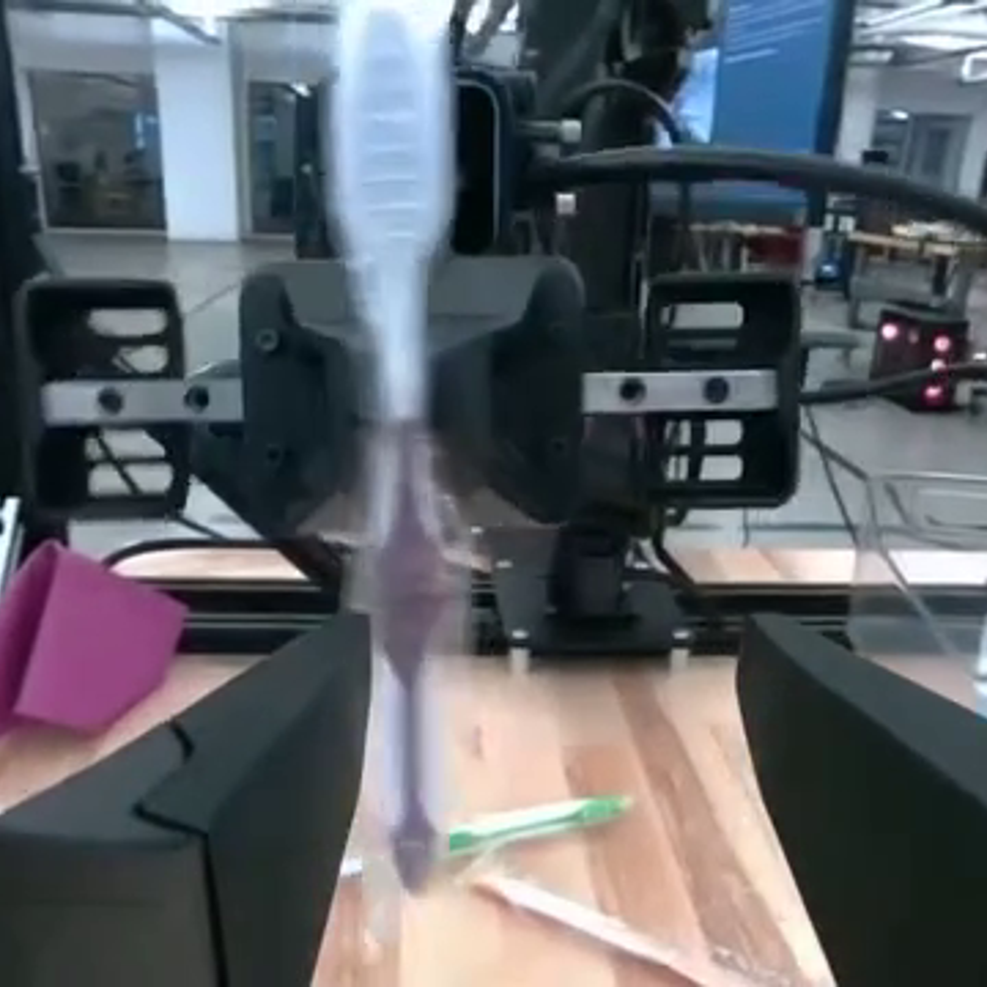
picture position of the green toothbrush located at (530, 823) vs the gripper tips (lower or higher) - lower
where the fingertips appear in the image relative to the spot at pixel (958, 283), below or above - below
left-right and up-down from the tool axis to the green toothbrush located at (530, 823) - right 1.8 centimetres, then down 25.1 centimetres
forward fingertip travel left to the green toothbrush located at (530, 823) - 26.0 centimetres
